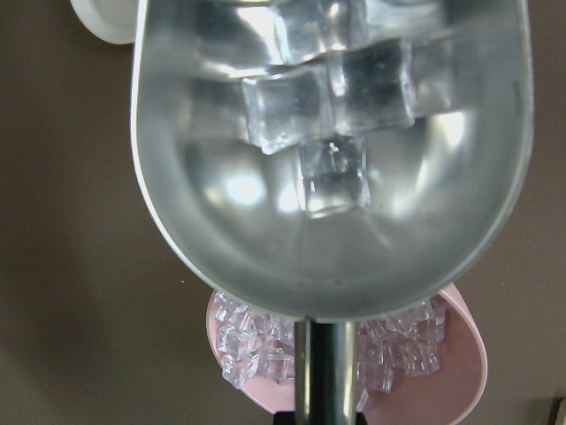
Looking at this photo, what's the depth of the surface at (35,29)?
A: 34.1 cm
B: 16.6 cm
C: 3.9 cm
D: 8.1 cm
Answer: A
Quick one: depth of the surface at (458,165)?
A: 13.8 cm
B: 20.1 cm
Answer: A
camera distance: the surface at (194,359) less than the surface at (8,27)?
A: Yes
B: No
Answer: B
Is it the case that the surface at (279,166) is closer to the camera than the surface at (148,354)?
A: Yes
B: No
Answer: A
